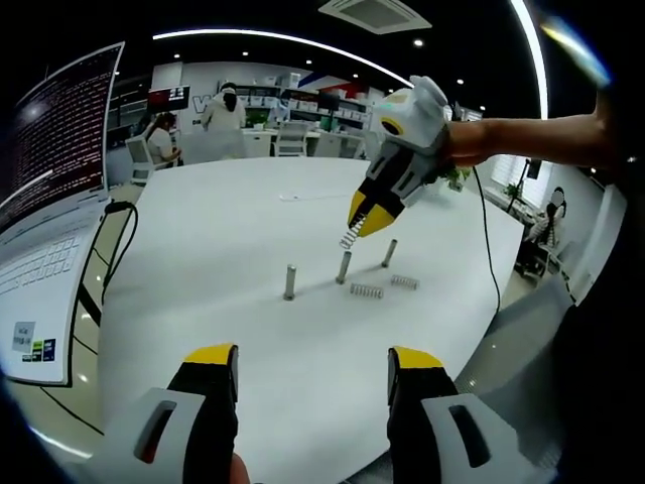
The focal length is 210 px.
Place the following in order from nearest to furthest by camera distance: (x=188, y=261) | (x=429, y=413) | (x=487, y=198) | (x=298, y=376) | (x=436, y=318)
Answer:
1. (x=429, y=413)
2. (x=298, y=376)
3. (x=436, y=318)
4. (x=188, y=261)
5. (x=487, y=198)

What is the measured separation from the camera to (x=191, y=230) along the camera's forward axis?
1.348 ft

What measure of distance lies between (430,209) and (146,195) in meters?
1.08

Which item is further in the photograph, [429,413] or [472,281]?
[472,281]

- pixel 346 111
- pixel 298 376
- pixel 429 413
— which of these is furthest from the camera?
pixel 346 111

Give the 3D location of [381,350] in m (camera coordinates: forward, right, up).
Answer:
(0.251, 0.084, -0.129)

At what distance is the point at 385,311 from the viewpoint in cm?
30.9

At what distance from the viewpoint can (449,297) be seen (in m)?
0.35

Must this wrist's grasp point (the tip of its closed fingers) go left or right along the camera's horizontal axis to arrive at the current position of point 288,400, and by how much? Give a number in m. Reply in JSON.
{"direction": "left", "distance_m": 0.034}

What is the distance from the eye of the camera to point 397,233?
53.1cm

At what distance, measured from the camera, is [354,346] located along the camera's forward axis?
0.25 m

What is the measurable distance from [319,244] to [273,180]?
16.58 inches

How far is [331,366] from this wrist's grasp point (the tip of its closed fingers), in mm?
135

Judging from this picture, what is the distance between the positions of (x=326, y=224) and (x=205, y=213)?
1.009 feet

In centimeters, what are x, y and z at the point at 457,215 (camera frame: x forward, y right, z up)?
(79.4, 62.2, 16.5)

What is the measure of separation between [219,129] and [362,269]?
2392 mm

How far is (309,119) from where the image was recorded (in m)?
4.99

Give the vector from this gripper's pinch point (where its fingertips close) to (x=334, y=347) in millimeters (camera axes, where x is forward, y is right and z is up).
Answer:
(134, 17, -61)

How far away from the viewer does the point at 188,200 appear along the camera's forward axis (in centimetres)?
53.4

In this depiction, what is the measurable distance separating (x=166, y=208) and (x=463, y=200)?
1.51 m

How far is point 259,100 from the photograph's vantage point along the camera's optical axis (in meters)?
4.38

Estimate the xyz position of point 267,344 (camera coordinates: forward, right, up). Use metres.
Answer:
(0.239, -0.061, -0.112)

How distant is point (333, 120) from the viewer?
3.81 m

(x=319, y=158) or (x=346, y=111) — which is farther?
(x=346, y=111)

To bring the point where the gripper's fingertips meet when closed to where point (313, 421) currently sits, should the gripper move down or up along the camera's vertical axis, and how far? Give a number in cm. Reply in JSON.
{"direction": "down", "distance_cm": 11.5}

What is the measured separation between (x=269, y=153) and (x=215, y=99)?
119.0 centimetres

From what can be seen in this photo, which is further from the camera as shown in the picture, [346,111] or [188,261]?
[346,111]
